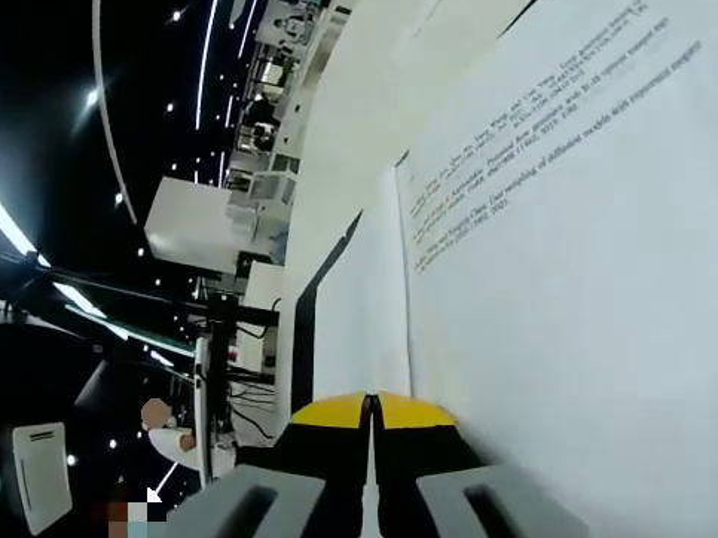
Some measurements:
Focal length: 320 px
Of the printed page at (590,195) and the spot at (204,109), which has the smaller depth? The printed page at (590,195)
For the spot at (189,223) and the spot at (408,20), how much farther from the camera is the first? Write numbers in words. Three hundred seventy-three centimetres
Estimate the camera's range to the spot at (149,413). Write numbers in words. One hundred seventy-six centimetres
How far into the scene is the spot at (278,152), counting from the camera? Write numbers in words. Two hundred seventy-six centimetres
